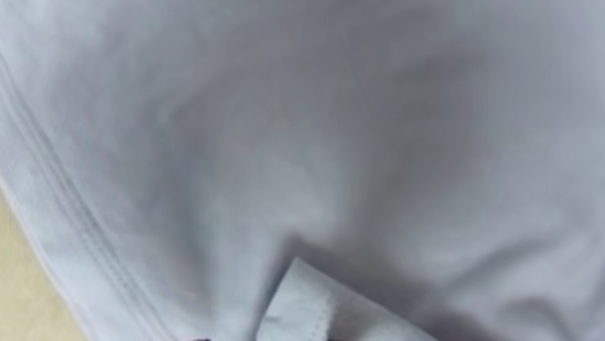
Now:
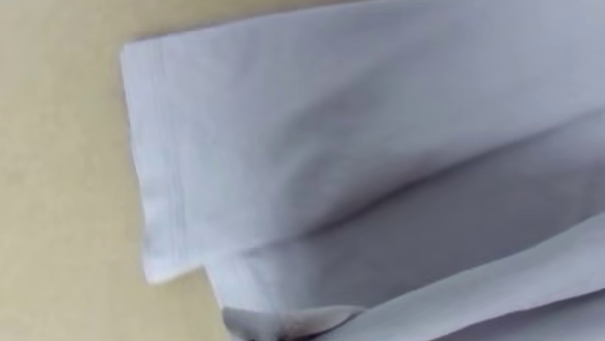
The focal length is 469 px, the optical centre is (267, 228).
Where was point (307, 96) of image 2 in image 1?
out of view
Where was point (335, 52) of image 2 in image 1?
out of view
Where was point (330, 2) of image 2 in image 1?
out of view
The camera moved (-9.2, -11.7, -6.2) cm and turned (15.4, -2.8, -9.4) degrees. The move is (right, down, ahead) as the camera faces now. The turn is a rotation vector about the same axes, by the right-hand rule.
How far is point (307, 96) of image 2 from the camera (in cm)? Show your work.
Same point in image 1: out of view, so can't triangulate
Depth ≈ 23.9 cm
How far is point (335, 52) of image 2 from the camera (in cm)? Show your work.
Same point in image 1: out of view, so can't triangulate
Depth ≈ 24.7 cm
